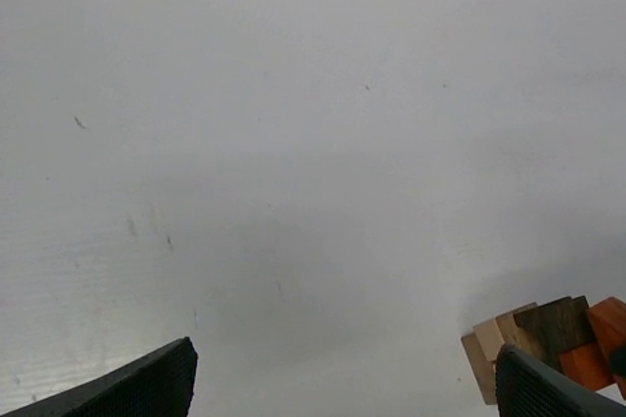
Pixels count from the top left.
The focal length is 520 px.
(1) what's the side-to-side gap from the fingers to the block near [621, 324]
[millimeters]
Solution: 159 mm right.
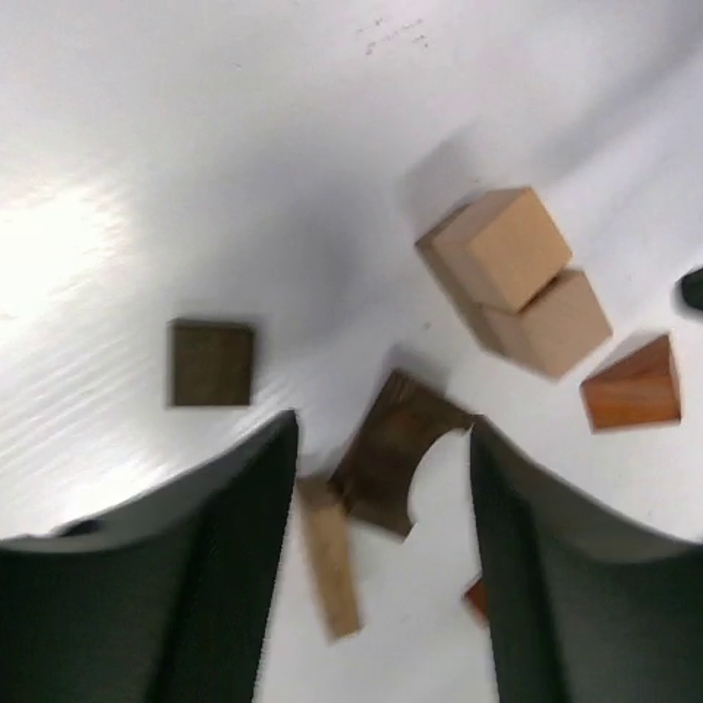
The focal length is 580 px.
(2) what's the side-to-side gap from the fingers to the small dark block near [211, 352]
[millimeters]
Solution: 63 mm left.
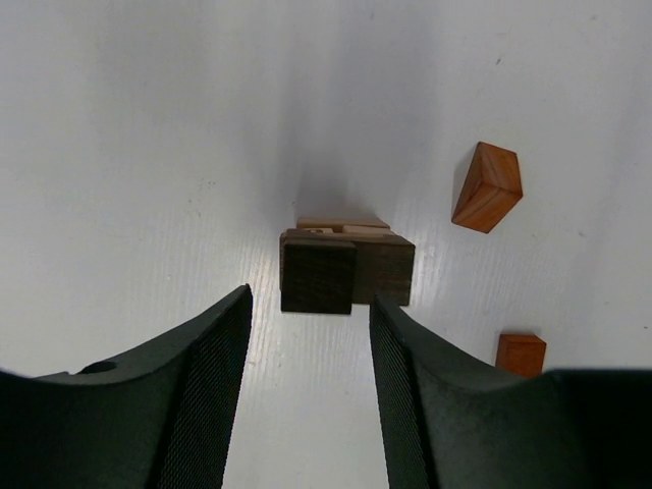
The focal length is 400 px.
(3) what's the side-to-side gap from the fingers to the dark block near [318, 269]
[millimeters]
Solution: 3 mm right.
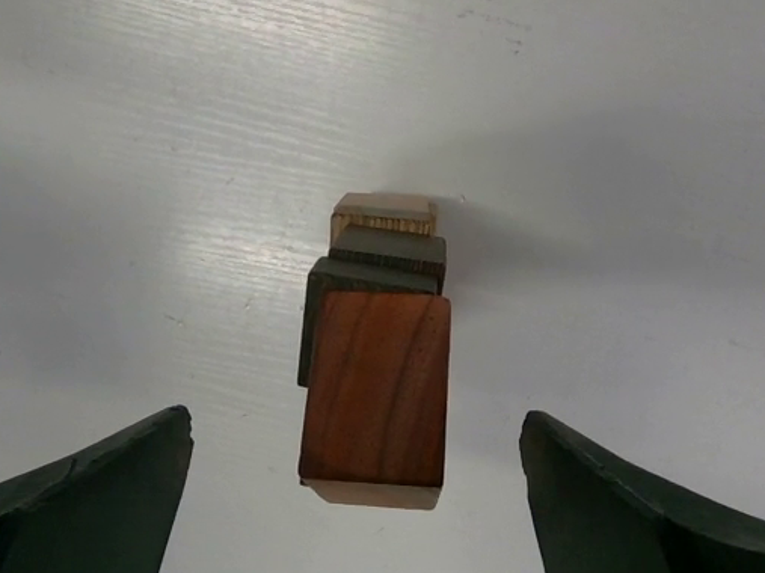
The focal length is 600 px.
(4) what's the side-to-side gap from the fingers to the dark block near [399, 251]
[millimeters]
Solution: 11 mm right.
